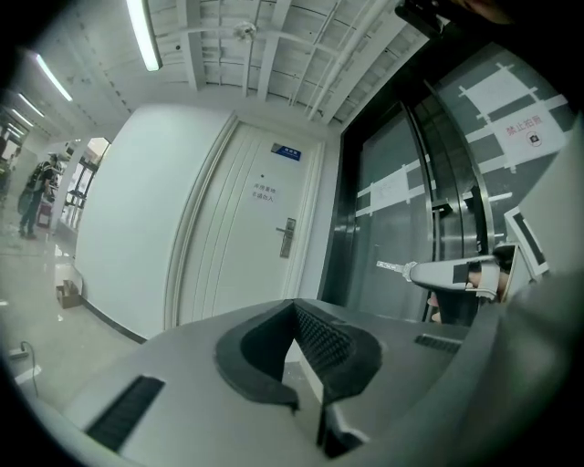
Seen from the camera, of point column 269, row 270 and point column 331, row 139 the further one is point column 331, row 139.
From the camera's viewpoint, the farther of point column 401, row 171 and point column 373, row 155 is point column 373, row 155.
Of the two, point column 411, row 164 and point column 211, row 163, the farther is point column 211, row 163.
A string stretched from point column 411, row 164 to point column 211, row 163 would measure 1506 millimetres.
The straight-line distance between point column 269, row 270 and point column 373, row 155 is 1339 millimetres.
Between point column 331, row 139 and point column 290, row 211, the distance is 1013 millimetres.
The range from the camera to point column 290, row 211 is 1190 millimetres.
